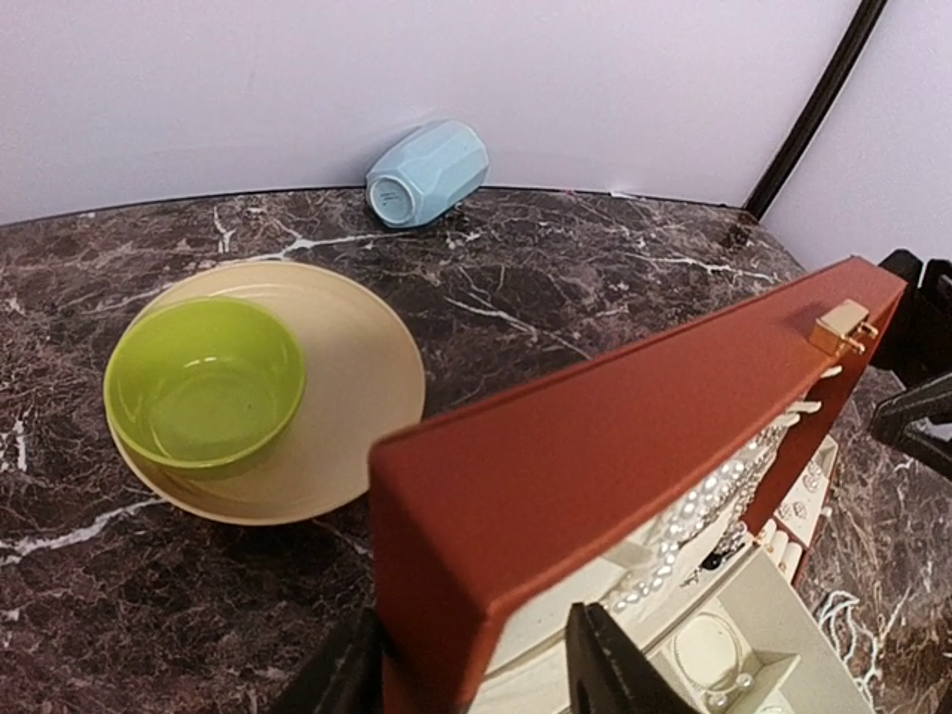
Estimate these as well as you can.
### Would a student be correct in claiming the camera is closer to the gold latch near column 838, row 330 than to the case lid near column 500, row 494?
No.

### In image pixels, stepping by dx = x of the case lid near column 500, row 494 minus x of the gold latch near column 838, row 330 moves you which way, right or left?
Left.

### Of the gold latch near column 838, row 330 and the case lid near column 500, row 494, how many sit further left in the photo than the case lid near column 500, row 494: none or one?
None.

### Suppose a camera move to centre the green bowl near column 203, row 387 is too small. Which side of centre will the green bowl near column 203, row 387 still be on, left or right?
Left.

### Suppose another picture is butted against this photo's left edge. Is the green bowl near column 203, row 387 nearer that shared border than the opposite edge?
Yes.

